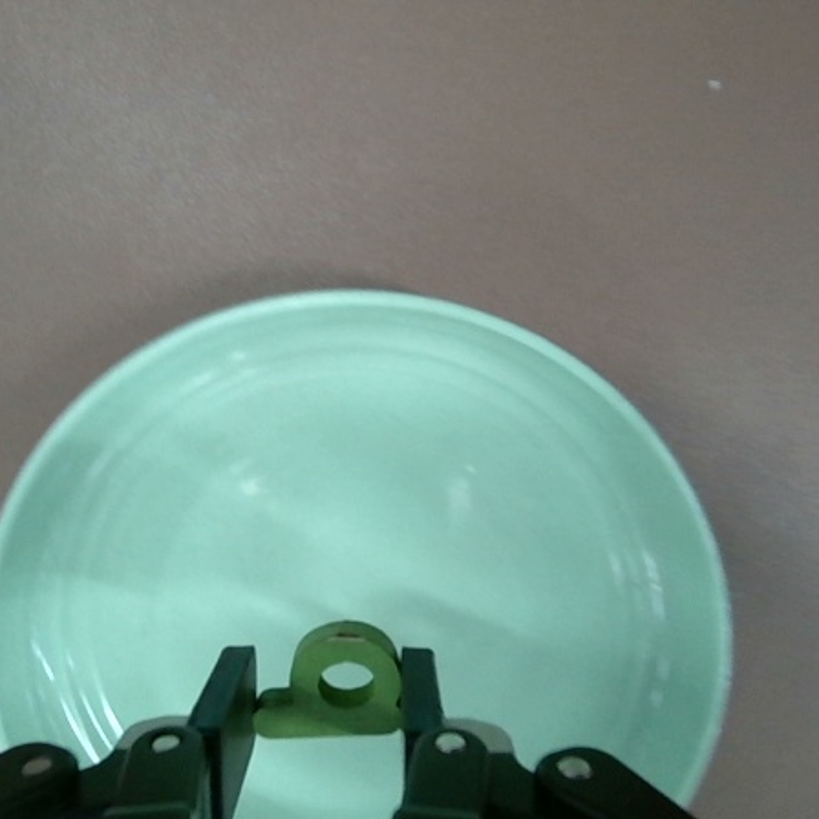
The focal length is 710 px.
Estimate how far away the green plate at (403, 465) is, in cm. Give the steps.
True size ≈ 18.3 cm
Edge pixels: (2, 511), (717, 559)
Size in the image = √((717 - 2)² + (559 - 511)²) = 717 px
Depth = focal length × true size / size in the image = 710 × 18.3 / 717 = 18.1 cm
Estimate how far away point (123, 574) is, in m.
0.202
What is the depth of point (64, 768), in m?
0.109
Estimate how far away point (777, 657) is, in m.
0.216
